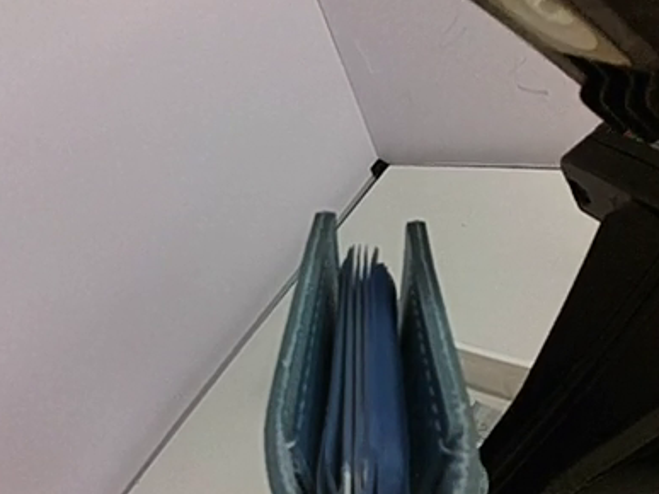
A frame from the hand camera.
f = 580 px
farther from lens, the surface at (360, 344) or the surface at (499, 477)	the surface at (499, 477)
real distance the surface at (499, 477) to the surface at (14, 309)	21.8 inches
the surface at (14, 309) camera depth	20.9 inches
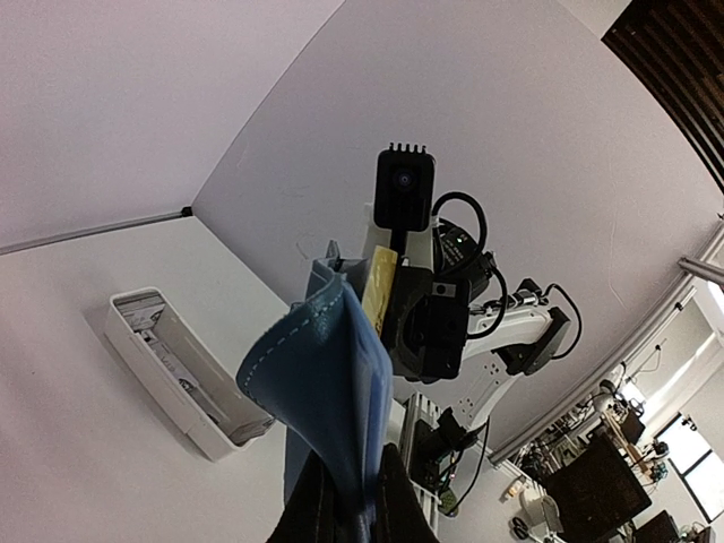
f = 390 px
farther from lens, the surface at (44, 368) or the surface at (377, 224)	the surface at (44, 368)
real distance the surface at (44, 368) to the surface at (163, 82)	18.1 inches
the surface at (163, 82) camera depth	20.7 inches
